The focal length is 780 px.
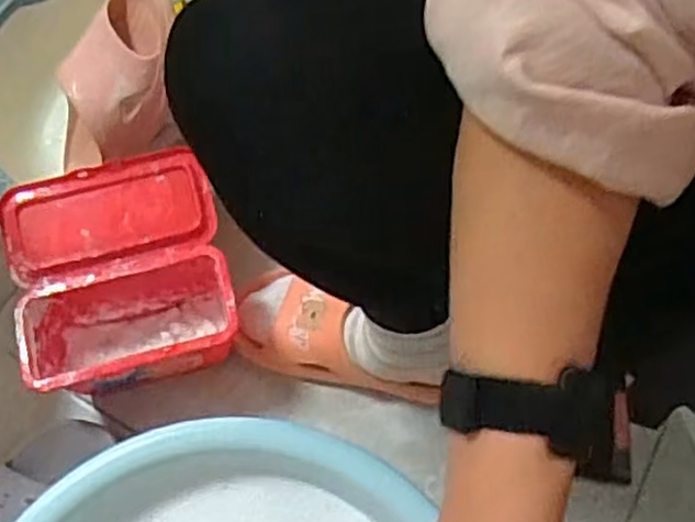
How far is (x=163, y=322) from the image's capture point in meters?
0.768

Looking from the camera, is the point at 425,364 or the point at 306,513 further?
the point at 425,364

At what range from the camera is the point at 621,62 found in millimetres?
273

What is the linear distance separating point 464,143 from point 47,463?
0.525m

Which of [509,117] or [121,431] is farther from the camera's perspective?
[121,431]

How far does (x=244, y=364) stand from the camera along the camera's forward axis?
0.784 m

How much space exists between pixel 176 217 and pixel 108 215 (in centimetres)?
6.0

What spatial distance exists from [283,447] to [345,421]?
0.236m

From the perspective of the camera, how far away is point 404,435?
29.37 inches

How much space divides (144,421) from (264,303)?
0.167m

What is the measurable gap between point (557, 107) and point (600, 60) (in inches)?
0.85

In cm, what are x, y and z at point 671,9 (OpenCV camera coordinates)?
(10.9, -8.5, 26.3)

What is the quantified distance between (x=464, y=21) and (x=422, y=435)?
0.520 m

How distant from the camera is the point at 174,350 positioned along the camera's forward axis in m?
0.650

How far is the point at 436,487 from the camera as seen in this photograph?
73.8 centimetres

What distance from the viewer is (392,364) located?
26.99 inches

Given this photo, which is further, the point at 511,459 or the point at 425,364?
the point at 425,364

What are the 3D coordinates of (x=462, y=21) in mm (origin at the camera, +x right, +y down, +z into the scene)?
(43, -90, 291)

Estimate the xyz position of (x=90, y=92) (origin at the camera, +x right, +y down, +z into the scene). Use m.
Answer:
(-0.232, -0.152, 0.689)

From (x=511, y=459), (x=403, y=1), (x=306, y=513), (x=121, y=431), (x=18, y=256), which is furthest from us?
(x=121, y=431)

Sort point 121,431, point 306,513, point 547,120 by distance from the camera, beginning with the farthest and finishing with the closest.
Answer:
point 121,431, point 306,513, point 547,120

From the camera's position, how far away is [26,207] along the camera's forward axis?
2.241 feet

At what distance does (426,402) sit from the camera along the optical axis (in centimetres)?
75.2
